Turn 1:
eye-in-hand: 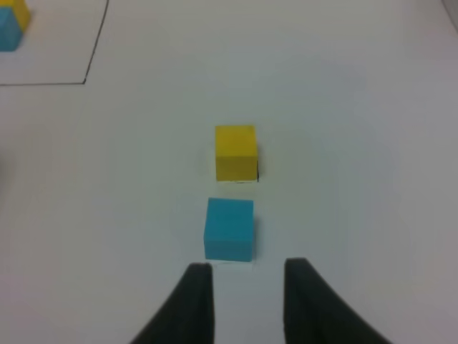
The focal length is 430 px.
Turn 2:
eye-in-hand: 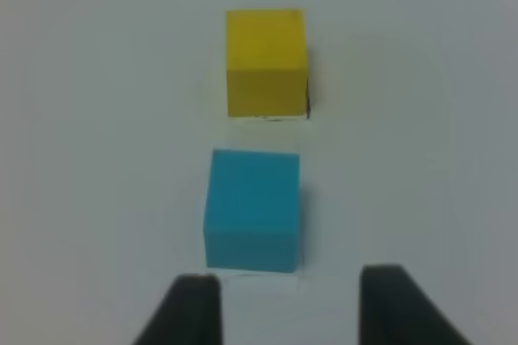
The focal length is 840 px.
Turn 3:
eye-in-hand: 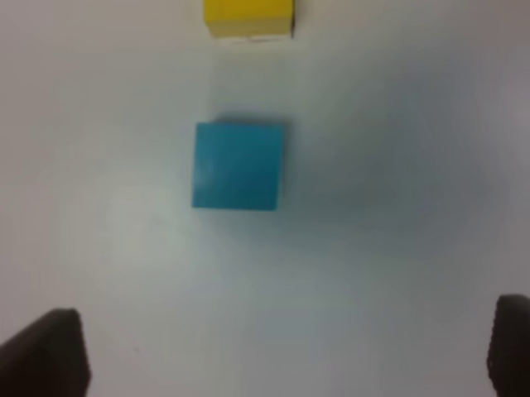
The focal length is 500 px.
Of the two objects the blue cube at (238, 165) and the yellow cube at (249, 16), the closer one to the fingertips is the blue cube.
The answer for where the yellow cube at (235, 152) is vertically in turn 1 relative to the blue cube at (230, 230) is up.
